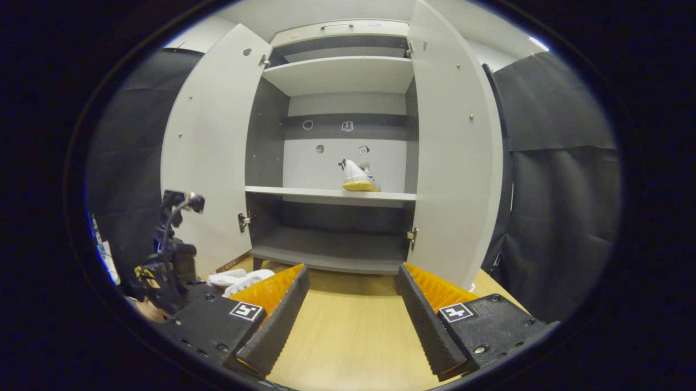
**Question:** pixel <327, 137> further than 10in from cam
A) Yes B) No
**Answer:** A)

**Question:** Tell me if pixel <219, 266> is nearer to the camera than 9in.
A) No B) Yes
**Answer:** A)

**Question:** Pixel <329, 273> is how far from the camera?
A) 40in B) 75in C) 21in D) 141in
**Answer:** C)

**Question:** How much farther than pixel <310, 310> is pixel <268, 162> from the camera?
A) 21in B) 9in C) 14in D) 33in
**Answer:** B)

